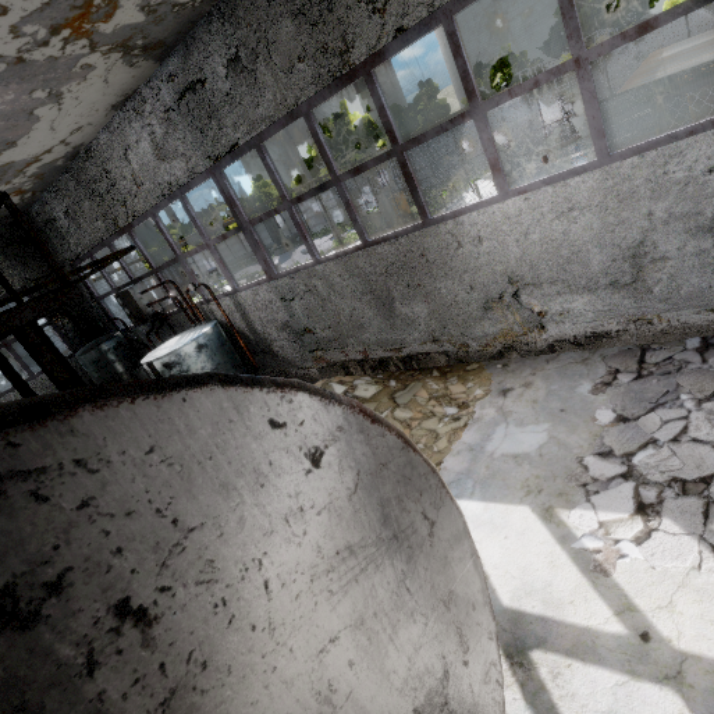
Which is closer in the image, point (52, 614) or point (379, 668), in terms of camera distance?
point (52, 614)

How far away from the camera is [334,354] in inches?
392

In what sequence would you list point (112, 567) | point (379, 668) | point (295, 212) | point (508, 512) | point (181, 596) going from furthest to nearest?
point (295, 212) > point (508, 512) > point (379, 668) > point (181, 596) > point (112, 567)

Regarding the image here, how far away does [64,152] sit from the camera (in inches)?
405

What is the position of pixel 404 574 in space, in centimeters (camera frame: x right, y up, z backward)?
(23, -101, -209)

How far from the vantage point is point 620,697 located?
3032 millimetres

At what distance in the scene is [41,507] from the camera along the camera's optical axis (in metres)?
1.11

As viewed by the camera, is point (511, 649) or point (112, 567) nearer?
point (112, 567)

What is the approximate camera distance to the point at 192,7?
22.0 ft

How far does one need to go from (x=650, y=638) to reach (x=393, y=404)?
15.3 feet

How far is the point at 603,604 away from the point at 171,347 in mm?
9843

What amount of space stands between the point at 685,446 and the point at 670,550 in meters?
1.22

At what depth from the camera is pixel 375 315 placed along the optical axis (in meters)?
8.68

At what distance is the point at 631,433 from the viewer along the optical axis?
16.2 ft

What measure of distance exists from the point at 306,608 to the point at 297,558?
0.19 metres

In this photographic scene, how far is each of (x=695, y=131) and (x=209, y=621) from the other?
6313mm

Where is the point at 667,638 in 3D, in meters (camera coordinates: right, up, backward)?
(2.28, -2.05, -3.18)

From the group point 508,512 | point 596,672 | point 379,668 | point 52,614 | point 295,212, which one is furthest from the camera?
point 295,212

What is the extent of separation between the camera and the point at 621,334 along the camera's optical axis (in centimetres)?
634

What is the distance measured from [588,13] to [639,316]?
1415 inches

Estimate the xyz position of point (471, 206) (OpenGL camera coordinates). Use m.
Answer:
(1.73, 2.25, -6.53)

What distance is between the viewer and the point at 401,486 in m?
2.14
